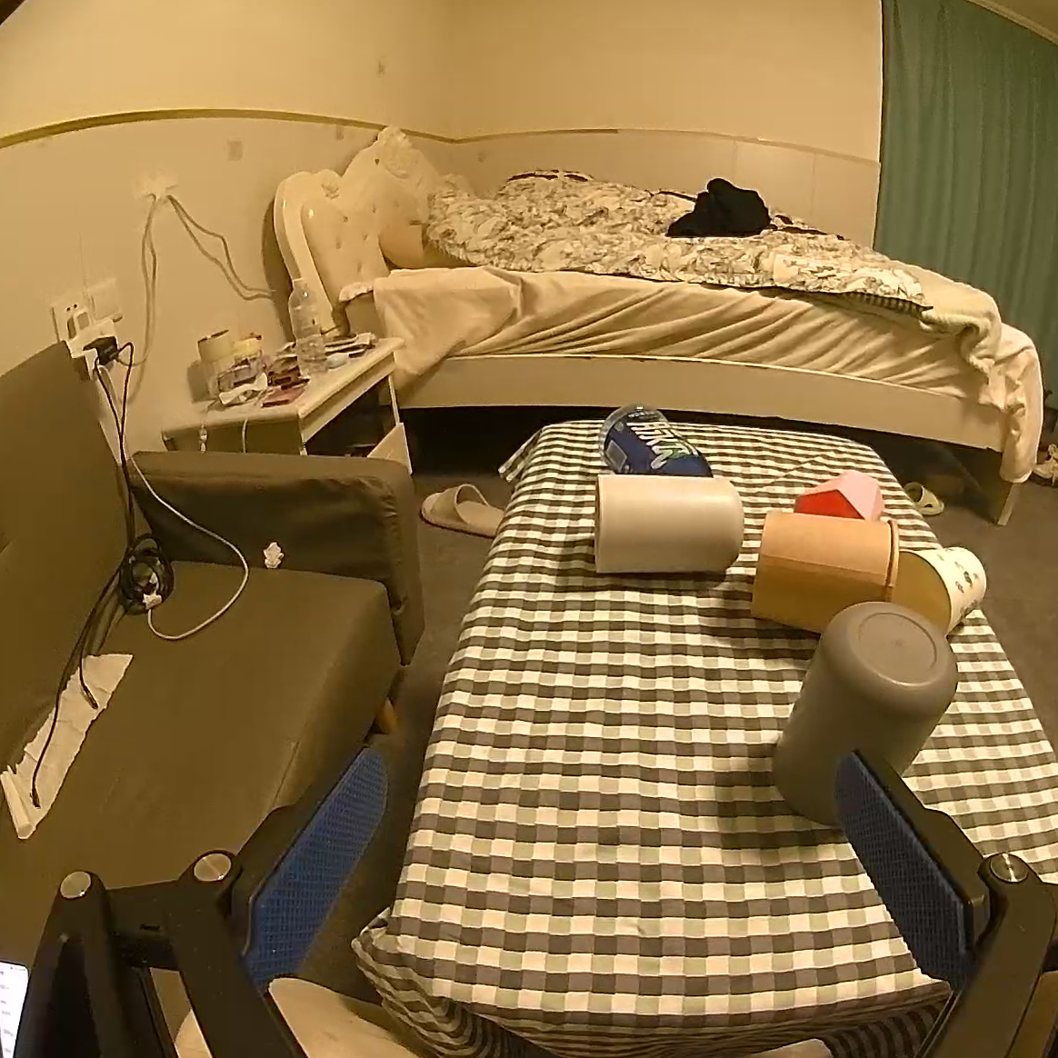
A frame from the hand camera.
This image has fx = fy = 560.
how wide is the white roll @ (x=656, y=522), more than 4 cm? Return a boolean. True
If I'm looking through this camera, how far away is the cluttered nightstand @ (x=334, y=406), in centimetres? 98.1 cm or so.
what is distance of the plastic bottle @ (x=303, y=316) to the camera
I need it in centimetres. 89.5 cm or so.
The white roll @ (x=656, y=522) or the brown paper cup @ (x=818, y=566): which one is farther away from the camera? The white roll is deeper.
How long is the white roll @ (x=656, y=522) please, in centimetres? Estimated 10.2 cm.
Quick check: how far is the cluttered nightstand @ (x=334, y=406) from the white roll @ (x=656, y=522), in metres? About 0.900 m, straight-line.
